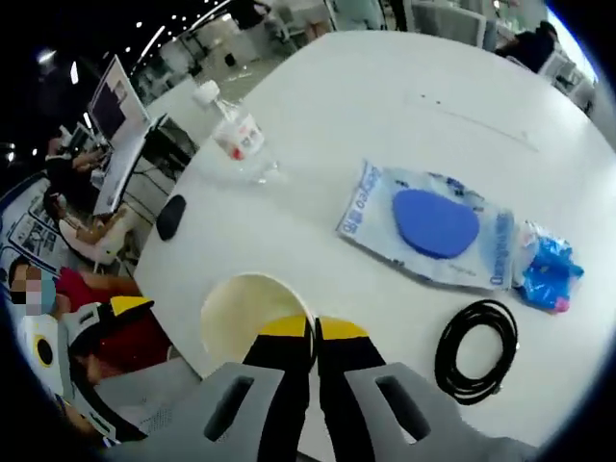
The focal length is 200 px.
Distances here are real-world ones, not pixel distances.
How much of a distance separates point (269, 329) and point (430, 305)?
171 mm

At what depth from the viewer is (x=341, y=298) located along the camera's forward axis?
209 mm

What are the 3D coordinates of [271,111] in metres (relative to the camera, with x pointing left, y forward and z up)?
(0.091, 0.400, 0.261)

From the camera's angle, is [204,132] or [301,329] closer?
[301,329]

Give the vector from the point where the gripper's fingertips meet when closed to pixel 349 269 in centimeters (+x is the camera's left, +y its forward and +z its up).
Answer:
(-3.0, 9.1, 1.0)

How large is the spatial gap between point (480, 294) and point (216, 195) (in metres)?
0.422

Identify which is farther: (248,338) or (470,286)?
(470,286)

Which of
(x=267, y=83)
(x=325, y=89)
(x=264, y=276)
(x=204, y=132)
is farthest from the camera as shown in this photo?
(x=204, y=132)

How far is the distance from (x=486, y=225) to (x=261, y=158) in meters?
0.303

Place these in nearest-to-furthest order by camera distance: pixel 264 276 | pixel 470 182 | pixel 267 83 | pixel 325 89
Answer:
pixel 264 276 → pixel 470 182 → pixel 325 89 → pixel 267 83

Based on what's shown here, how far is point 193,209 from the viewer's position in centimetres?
34.7

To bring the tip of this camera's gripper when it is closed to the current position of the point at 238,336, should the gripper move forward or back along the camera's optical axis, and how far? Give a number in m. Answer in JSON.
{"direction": "back", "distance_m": 0.018}

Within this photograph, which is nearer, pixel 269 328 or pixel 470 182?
pixel 269 328

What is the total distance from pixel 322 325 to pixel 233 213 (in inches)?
10.13

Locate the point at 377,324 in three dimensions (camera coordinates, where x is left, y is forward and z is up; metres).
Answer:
(-0.067, 0.186, -0.100)

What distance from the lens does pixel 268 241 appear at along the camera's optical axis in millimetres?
266

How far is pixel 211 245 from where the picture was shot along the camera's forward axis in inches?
11.63

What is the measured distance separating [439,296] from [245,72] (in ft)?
12.996

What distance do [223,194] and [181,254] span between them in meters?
0.135

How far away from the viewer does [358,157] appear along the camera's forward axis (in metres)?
0.275

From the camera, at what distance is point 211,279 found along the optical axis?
0.271 metres

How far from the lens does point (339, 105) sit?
1.111ft

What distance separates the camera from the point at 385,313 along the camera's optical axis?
18.8cm

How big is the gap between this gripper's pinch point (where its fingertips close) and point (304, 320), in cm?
3.3

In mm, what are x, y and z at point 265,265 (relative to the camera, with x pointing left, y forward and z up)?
(60, 253, -48)

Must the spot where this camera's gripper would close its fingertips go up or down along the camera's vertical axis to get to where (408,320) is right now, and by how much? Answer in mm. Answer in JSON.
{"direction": "down", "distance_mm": 40}

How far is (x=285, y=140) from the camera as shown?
339 millimetres
